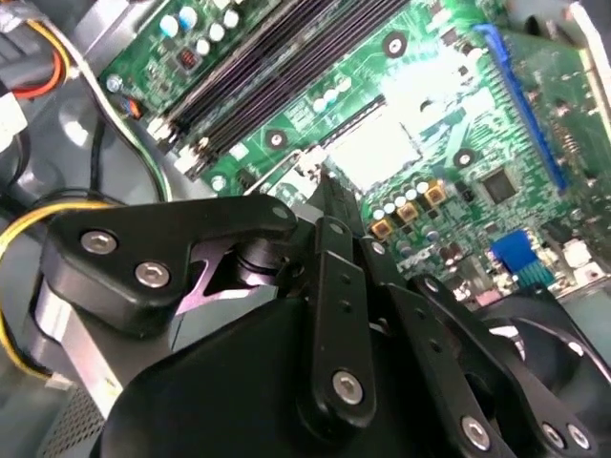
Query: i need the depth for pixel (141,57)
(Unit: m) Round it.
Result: 0.18 metres
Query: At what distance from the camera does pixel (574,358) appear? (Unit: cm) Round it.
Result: 17 centimetres
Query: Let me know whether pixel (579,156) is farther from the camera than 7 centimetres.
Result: Yep
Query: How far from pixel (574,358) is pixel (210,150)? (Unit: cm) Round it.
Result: 20 centimetres
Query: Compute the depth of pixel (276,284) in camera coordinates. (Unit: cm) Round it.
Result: 11 centimetres
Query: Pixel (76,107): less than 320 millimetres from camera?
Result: Yep
